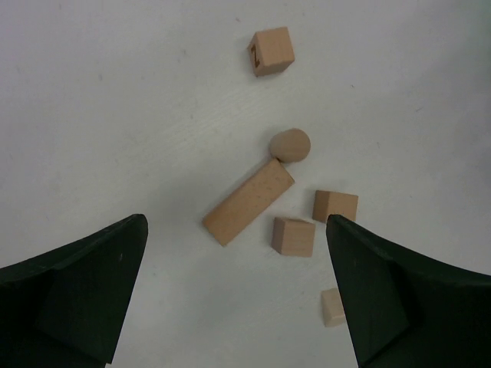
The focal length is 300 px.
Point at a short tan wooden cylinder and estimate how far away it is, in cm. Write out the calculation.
Location: (289, 144)
Opposite edges: (270, 153), (309, 140)
Span in pixels = √((309 − 270)² + (153 − 140)²) = 41 px
Physical span ≈ 3.9 cm
Distance = focal length × physical span ÷ span in pixels = 300 × 3.9 ÷ 41 = 28.5 cm
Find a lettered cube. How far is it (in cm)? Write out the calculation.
Location: (271, 50)
Opposite edges: (250, 56), (292, 47)
Span in pixels = √((292 − 250)² + (56 − 47)²) = 43 px
Physical span ≈ 3.9 cm
Distance = focal length × physical span ÷ span in pixels = 300 × 3.9 ÷ 43 = 27.2 cm
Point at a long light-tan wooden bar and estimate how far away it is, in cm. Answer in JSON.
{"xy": [248, 201], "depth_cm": 27.4}
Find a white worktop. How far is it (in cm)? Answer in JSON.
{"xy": [115, 100], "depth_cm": 26.4}
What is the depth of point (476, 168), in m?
0.339
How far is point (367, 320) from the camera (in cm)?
10.1
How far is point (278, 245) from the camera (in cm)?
27.6
